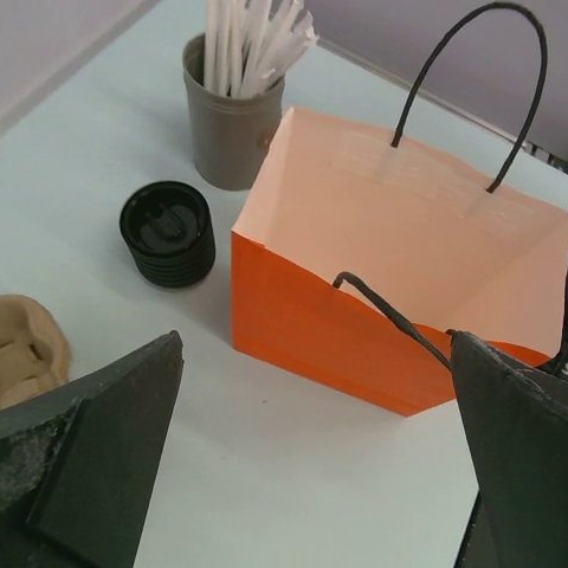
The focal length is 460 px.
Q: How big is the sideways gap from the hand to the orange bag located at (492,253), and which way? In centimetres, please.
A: right 14.4 cm
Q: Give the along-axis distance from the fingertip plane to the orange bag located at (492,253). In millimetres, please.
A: 177 mm
